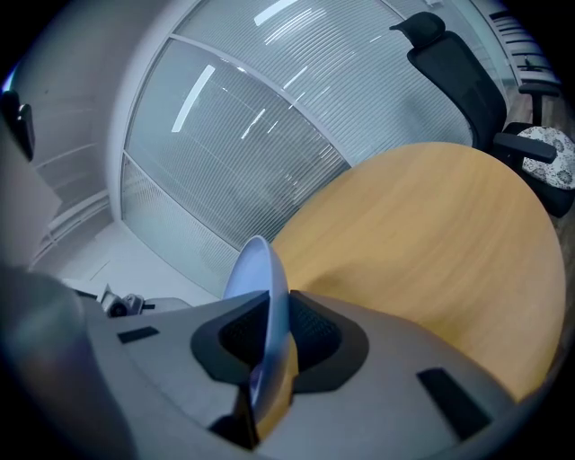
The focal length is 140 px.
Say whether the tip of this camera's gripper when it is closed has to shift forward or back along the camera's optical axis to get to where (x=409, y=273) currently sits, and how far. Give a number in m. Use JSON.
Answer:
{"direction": "forward", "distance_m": 0.057}

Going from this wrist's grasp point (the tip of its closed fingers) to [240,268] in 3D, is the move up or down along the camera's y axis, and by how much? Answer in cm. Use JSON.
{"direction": "down", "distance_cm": 3.2}

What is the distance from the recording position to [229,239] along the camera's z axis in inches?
44.24

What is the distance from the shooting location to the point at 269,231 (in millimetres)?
1039

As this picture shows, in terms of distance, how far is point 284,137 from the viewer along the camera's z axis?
0.691m

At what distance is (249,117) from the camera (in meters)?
0.642

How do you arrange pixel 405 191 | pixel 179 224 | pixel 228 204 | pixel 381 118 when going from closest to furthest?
pixel 405 191 < pixel 381 118 < pixel 228 204 < pixel 179 224

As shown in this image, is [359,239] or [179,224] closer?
[359,239]

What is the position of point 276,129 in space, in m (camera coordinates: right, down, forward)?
(-0.056, -0.544, 0.673)

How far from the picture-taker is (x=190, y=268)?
4.695ft

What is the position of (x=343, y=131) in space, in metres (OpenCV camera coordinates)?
(0.322, -0.528, 0.635)

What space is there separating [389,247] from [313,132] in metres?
0.717

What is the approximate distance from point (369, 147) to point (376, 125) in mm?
142

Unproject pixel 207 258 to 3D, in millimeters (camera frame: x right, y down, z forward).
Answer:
(-810, 337, 1272)

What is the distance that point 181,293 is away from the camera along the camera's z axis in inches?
57.79

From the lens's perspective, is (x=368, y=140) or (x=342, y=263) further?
(x=368, y=140)

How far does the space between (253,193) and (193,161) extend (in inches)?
19.82

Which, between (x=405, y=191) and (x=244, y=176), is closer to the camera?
(x=405, y=191)

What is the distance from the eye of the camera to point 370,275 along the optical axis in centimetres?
22.1

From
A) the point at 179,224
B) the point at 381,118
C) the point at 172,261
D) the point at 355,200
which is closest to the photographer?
the point at 355,200

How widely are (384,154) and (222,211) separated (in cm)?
106.3

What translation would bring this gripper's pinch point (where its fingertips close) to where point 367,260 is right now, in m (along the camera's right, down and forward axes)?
(0.172, 0.017, 0.142)

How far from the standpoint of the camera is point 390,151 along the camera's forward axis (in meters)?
0.426

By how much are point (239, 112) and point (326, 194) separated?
692 mm

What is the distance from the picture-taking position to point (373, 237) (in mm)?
272

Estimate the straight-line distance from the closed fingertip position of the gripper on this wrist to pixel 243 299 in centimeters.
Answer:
3.0

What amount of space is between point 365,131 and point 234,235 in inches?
46.57
